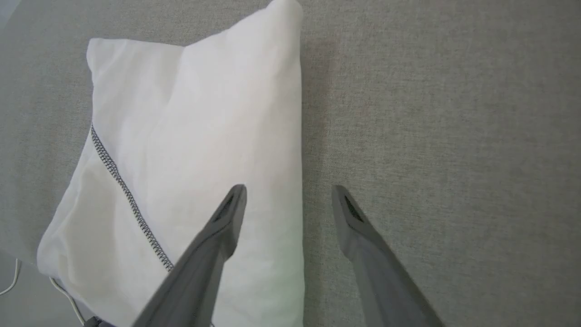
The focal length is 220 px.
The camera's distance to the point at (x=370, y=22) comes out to 15.9 cm.
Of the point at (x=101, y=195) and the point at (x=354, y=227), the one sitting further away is the point at (x=101, y=195).
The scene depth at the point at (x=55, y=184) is 20.3 cm.
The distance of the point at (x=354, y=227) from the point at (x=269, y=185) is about 5.7 cm.
